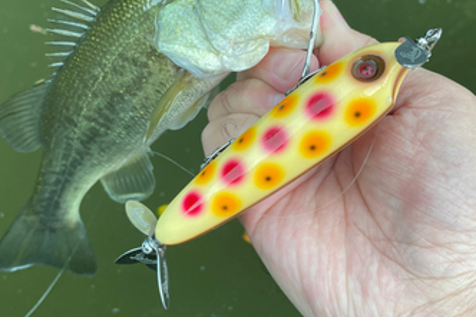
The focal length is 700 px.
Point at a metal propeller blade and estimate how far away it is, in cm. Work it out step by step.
Pixel: (148, 247)
Edges: (132, 201), (167, 309)
Apparent size = √((167 - 132)² + (309 - 201)²) = 114 px
Physical size ≈ 4.1 cm
Distance from the camera = focal length × physical size / apparent size = 700 × 4.1 / 114 = 25.2 cm
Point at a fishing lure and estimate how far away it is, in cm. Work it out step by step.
Pixel: (280, 144)
Edges: (116, 261), (438, 29)
Apparent size = √((438 - 116)² + (261 - 29)²) = 397 px
Physical size ≈ 13.3 cm
Distance from the camera = focal length × physical size / apparent size = 700 × 13.3 / 397 = 23.5 cm
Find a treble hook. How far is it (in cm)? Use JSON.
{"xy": [311, 26], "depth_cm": 26.5}
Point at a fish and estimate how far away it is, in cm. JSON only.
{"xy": [145, 79], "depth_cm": 29.7}
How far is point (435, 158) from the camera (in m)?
0.251
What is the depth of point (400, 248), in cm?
25.6
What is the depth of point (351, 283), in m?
0.265
